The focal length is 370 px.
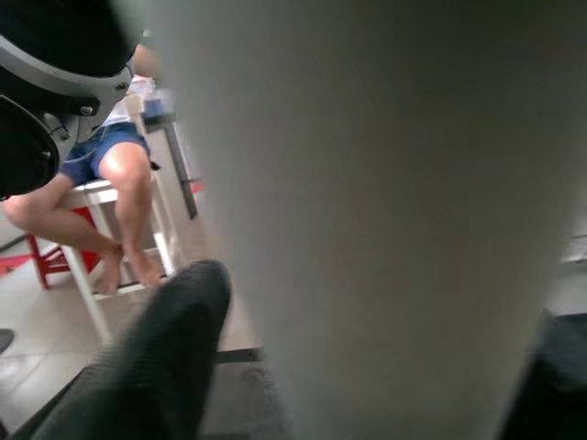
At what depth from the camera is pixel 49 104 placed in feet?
0.530

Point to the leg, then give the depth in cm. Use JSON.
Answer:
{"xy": [385, 220], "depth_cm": 4.6}

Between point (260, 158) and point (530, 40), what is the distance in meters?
0.031

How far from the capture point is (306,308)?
0.177 feet

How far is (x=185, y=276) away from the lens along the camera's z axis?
0.080 metres

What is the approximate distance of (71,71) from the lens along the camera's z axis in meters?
0.160

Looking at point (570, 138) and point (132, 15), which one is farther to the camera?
point (132, 15)

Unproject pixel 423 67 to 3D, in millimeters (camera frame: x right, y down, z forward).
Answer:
(13, -16, 39)

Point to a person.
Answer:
(111,173)

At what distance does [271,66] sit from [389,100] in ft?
0.044

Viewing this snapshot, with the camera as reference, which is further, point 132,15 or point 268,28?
point 132,15

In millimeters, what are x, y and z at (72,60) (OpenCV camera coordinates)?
(-98, -68, 163)

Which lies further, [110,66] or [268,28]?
[110,66]

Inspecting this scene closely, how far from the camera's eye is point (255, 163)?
1.86 inches

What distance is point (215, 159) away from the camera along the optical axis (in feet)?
0.162

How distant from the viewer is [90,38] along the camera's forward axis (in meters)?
0.165

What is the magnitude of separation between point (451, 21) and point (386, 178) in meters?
0.017

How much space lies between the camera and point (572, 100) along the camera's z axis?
0.127 ft

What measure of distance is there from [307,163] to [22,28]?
0.585 feet
